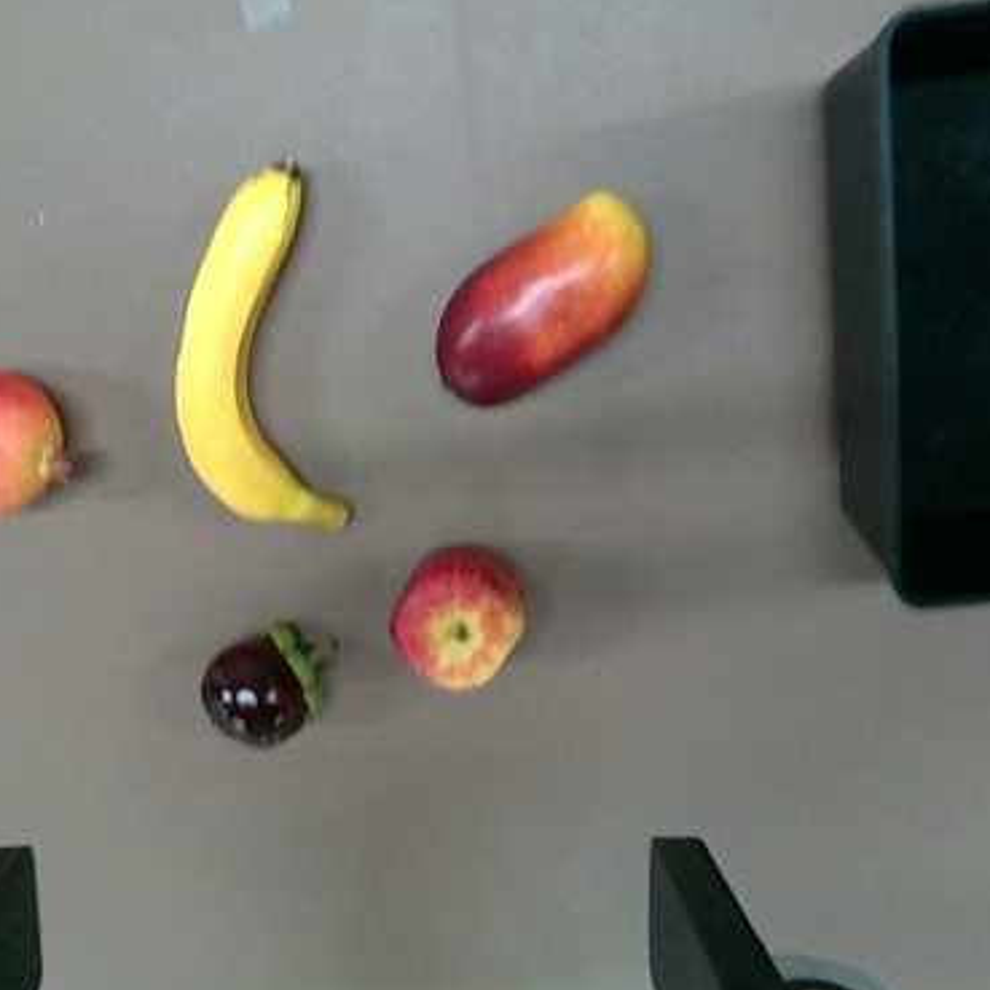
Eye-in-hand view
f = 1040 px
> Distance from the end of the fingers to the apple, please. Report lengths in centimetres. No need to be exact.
36 centimeters
